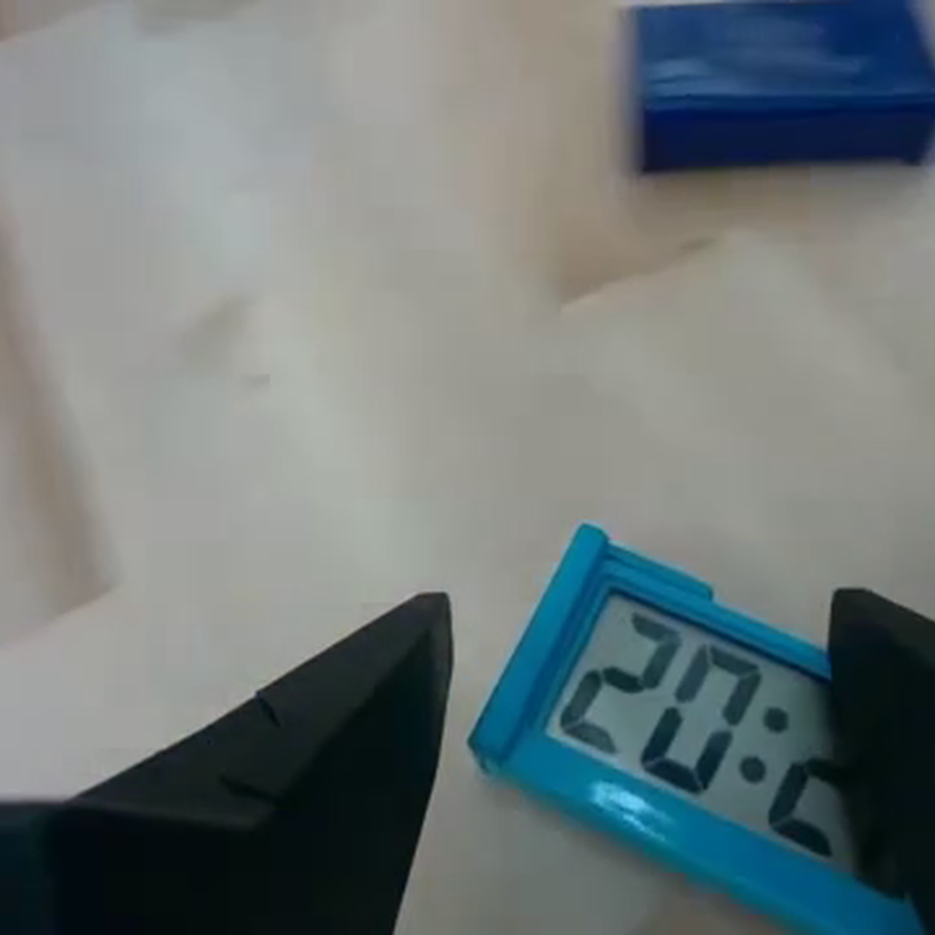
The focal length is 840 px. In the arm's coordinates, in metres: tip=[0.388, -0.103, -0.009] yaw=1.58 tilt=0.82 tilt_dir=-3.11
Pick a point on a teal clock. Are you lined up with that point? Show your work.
Teal clock: pixel (697, 733)
Going straight down, the gripper lands at: (646, 622)
Error right in the image ≈ 0.005 m
Error up in the image ≈ -0.016 m
Image right, in the arm's axes = (cos(yaw), sin(yaw)) = (cos(1.58), sin(1.58)) = (-0.009, 1.000)
Image up, in the arm's axes = (-sin(yaw), cos(yaw)) = (-1.000, -0.009)
Move = error right · image right + error up · image up = 0.005 · (-0.009, 1.000) + (-0.016) · (-1.000, -0.009) = (0.016, 0.005) m
New position = tip + move = (0.388, -0.103) + (0.016, 0.005) = (0.404, -0.098) m
Distance to move = √(0.016² + 0.005²) = 0.017 m
Lined up (within 0.02 m)? 0.017 < 0.02, so yes
